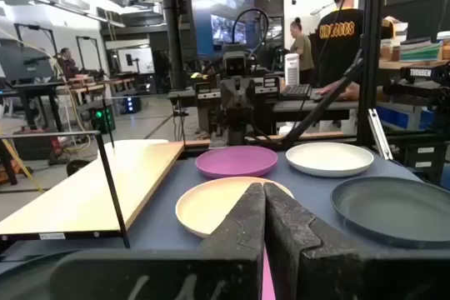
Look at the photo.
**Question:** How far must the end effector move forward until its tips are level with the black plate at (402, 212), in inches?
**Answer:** 11.0

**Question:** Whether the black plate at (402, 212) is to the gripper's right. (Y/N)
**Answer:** Y

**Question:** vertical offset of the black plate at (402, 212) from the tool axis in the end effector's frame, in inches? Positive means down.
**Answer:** 7.2

